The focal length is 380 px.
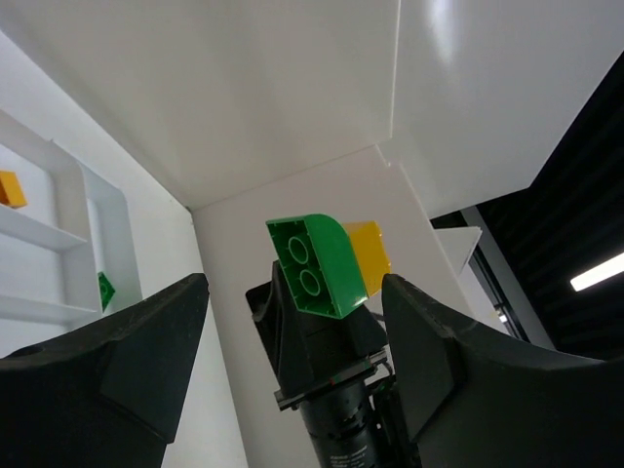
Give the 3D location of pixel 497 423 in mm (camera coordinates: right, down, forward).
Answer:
(30, 30, 61)

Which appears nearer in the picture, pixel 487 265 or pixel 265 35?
pixel 265 35

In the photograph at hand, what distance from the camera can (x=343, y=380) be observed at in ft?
0.84

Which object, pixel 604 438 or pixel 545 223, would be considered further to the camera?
pixel 545 223

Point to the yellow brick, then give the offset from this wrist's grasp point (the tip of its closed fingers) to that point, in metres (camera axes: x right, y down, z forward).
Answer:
(370, 255), offset (0.031, -0.009, 0.023)

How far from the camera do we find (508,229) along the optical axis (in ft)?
11.11

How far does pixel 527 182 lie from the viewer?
60.08 inches

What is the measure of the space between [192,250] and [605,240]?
102.60 inches

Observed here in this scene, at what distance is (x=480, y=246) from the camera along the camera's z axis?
368.8cm

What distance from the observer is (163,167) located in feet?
2.63

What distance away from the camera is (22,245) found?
0.36 m

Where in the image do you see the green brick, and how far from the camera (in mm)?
[317,266], 164 mm

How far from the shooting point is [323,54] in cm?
67.6

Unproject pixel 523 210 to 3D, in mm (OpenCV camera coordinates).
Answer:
(1696, -239, 3070)

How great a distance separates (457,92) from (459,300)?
0.49m

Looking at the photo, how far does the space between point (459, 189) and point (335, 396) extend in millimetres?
1244

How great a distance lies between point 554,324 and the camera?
3.29 meters

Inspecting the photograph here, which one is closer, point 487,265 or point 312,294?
point 312,294

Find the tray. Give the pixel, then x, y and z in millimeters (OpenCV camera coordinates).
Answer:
(79, 195), at (-266, -50, 429)

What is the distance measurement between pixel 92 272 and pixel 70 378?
1.260ft
